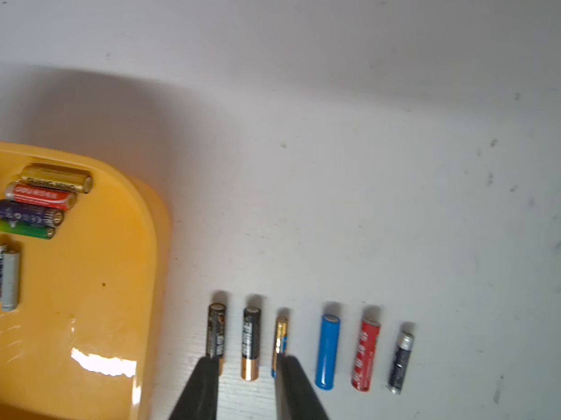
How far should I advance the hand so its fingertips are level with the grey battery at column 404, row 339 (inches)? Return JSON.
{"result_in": 3.8}
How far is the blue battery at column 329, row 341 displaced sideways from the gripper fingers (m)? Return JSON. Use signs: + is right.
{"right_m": 0.063}
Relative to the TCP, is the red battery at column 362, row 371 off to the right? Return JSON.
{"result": true}
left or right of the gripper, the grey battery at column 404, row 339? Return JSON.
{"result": "right"}
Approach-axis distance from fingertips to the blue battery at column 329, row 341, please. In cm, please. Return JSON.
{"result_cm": 9.3}
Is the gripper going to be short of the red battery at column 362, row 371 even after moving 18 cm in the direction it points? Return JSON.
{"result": false}
